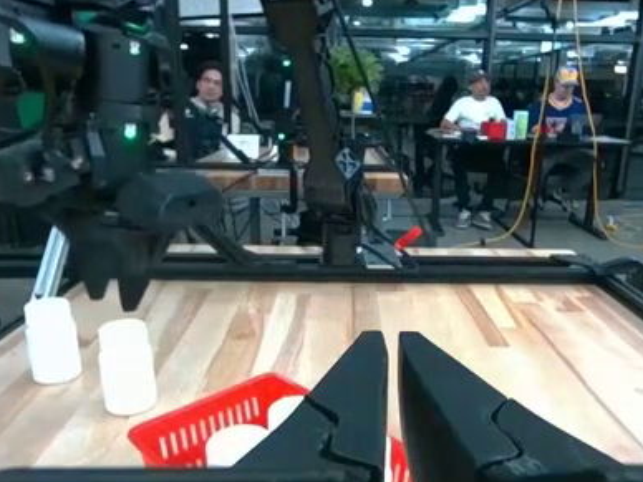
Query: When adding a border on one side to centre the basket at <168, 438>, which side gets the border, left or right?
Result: left
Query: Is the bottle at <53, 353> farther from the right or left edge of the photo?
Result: right
